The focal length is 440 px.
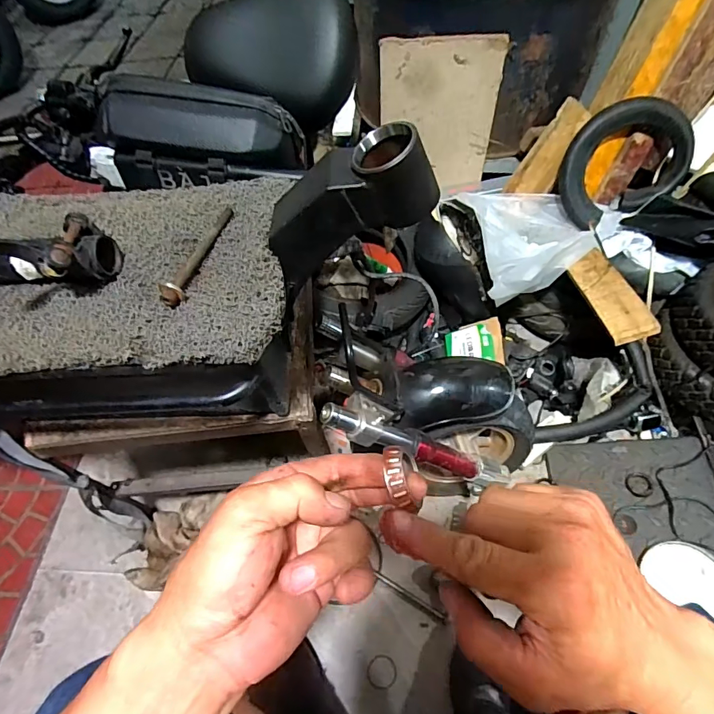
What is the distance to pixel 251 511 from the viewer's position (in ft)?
0.73

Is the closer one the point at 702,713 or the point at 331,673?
the point at 702,713

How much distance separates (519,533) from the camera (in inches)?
9.26

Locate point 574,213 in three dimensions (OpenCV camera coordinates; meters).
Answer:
(0.436, -0.288, 0.876)

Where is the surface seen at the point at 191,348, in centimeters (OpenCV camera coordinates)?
(-13.2, -0.7, 34.8)

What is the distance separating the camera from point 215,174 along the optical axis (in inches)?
25.85

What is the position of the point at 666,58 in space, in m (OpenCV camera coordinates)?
(0.576, -0.556, 0.814)

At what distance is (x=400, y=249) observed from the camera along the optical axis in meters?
1.00

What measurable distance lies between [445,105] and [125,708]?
1.02 m

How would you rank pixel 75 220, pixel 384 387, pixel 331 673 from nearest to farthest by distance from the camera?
pixel 75 220 → pixel 384 387 → pixel 331 673

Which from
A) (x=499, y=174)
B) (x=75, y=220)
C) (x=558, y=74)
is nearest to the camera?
(x=75, y=220)

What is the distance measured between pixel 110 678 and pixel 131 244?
0.34 meters

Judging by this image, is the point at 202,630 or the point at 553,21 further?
the point at 553,21

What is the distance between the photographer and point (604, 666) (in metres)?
0.21

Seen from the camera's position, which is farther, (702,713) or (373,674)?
(373,674)

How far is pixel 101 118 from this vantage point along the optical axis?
64.9cm

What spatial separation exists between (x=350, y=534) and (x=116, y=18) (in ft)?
9.02

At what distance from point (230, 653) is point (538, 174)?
990 millimetres

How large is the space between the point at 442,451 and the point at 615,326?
0.37 meters

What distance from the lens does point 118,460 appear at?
898 millimetres

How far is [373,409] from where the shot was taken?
0.56m

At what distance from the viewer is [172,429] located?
0.50m

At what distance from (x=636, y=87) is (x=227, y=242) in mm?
885
